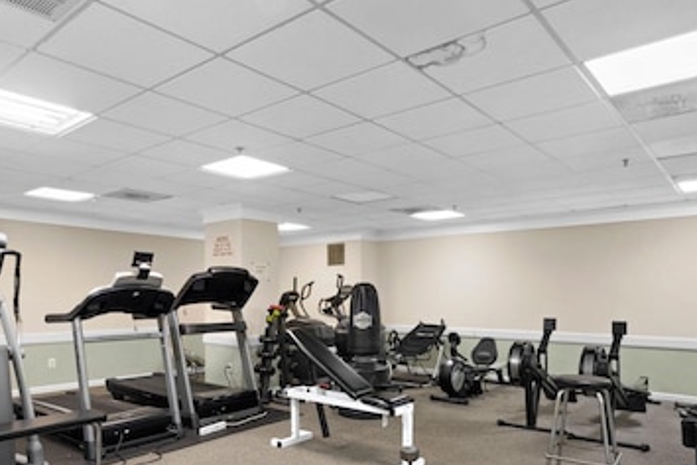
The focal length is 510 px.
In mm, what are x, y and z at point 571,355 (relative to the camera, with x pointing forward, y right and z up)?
(7543, 3188, -1820)

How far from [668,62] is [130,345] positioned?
298 inches

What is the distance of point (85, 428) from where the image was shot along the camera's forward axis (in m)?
3.74

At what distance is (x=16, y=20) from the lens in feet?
7.55

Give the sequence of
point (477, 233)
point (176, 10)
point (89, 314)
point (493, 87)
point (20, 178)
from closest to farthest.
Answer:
1. point (176, 10)
2. point (493, 87)
3. point (89, 314)
4. point (20, 178)
5. point (477, 233)

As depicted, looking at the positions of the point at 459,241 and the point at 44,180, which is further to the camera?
the point at 459,241

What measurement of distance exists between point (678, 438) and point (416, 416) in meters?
2.46

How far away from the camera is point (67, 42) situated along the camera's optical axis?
2505 millimetres

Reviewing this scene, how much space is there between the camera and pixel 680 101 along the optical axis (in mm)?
3481

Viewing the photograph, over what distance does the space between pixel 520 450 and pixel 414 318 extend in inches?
186

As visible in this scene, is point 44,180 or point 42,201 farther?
point 42,201

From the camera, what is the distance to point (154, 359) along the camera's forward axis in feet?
26.5

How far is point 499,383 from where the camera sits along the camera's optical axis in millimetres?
7590

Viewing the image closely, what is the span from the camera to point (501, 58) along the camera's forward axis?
285 centimetres

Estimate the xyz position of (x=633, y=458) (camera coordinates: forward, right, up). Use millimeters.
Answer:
(4330, 2371, -1915)

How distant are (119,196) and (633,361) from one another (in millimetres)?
6963

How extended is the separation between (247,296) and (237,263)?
1.61m

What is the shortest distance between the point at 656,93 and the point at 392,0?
6.46 ft

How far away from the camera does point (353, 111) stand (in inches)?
139

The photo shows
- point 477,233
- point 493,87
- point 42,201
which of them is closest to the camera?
point 493,87

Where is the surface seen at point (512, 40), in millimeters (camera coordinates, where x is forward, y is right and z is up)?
(2667, 770, 895)

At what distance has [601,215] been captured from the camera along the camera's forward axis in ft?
24.7

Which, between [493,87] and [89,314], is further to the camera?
[89,314]
